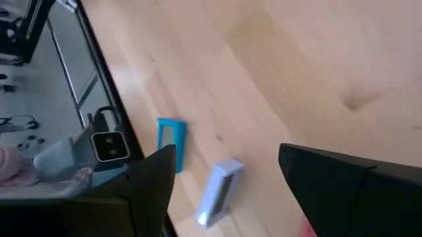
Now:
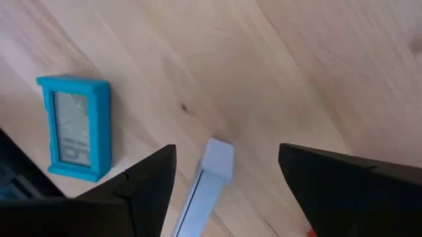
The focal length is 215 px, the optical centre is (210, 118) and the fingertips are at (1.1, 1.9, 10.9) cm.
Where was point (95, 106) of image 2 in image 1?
[177, 134]
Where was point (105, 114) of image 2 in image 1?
[182, 139]
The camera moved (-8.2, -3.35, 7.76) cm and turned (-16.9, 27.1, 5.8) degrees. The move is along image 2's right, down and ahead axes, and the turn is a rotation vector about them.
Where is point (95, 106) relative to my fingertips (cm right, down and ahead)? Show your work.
In image 1: (177, 134)
Lens distortion: small
Without the rotation = (177, 134) rotated by (16.9, -27.1, -5.8) degrees = (51, 75)
Disparity in x = 51 − 95 = -44 px
Pixels from centre = 51 − 210 = -159 px
Depth = (focal length × move right − pixels from centre × move ahead) / disparity = (215 × (-8.2) − (-159) × 7.76) / (-44) = (-1763 − (-1233.84)) / (-44) = -529.16 / (-44) = 12.0 cm
Right of the camera = (x − centre x) × depth / focal length = (95 − 210) × 12.0 / 215 = -6.4 cm
Down from the camera = (y − centre y) × depth / focal length = (106 − 118) × 12.0 / 215 = -0.7 cm
Offset = (right, down, depth) − fingertips = (-6.4, -0.7, 12.0) − (1.1, 1.9, 10.9) = (-7.5, -2.6, 1.1) cm
Is that point where the fingertips would close? no
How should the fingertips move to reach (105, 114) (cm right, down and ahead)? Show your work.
In image 1: (182, 139)
Lens distortion: small
Without the rotation = (182, 139) rotated by (16.9, -27.1, -5.8) degrees = (60, 81)
Disparity in x = 60 − 105 = -45 px
Pixels from centre = 60 − 210 = -150 px
Depth = (focal length × move right − pixels from centre × move ahead) / disparity = (215 × (-8.2) − (-150) × 7.76) / (-45) = (-1763 − (-1164)) / (-45) = -599 / (-45) = 13.3 cm
Right of the camera = (x − centre x) × depth / focal length = (105 − 210) × 13.3 / 215 = -6.5 cm
Down from the camera = (y − centre y) × depth / focal length = (114 − 118) × 13.3 / 215 = -0.2 cm
Offset = (right, down, depth) − fingertips = (-6.5, -0.2, 13.3) − (1.1, 1.9, 10.9) = (-7.6, -2.1, 2.4) cm
Is that point where the fingertips would close? no
